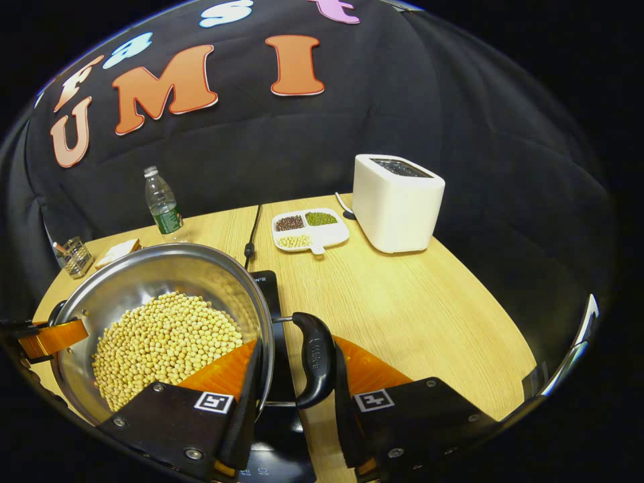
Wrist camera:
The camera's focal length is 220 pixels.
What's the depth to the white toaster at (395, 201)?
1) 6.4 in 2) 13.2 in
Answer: 2
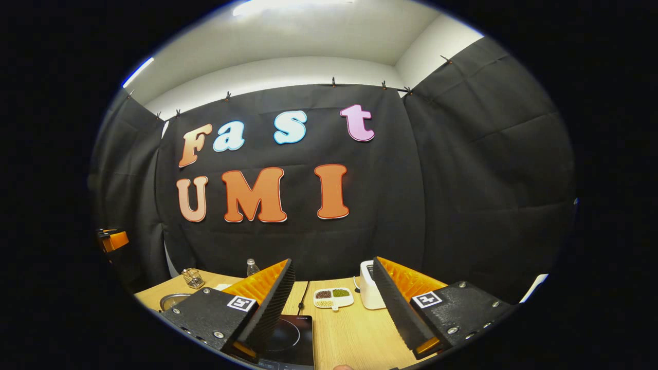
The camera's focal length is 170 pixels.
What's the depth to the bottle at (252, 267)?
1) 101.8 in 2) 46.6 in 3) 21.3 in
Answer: 3
